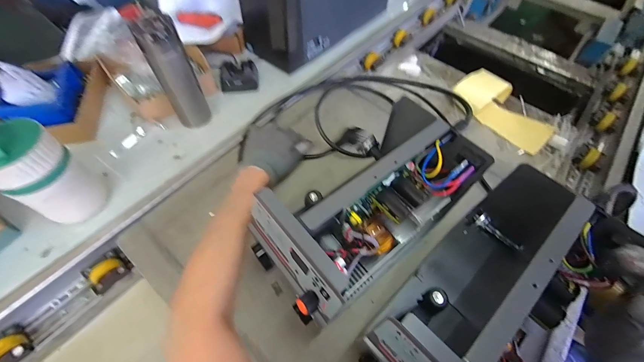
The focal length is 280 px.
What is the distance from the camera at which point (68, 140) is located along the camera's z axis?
22.41 inches

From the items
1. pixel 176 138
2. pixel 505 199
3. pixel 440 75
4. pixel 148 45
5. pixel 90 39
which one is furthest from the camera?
pixel 440 75

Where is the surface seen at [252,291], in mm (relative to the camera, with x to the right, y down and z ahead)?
(-104, 164, 417)

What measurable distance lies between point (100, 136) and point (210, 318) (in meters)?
0.51

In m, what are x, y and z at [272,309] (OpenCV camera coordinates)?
(-0.072, 0.187, 0.410)

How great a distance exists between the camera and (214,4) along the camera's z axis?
2.422 feet

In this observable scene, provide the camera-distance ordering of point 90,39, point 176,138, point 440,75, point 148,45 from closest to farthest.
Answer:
point 148,45 → point 176,138 → point 90,39 → point 440,75

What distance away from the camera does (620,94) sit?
73.9 centimetres

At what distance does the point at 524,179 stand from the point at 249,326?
41.3 centimetres

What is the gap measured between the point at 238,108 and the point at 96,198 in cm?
31.9

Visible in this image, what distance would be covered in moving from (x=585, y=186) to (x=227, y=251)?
0.72 m

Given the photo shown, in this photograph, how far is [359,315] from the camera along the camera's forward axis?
0.41 meters

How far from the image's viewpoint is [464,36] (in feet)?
3.54

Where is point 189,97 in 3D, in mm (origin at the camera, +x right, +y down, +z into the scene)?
(-257, -163, 547)

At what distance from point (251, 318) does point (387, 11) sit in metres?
0.92

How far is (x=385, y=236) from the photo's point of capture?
409 millimetres

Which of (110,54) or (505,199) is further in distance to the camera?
(110,54)

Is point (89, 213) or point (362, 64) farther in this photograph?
point (362, 64)

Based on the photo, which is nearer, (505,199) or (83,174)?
(505,199)

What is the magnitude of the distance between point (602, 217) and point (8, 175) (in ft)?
2.32

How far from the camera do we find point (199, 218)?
491 millimetres

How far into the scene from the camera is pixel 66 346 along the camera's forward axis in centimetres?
43.6

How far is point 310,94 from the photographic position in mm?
668
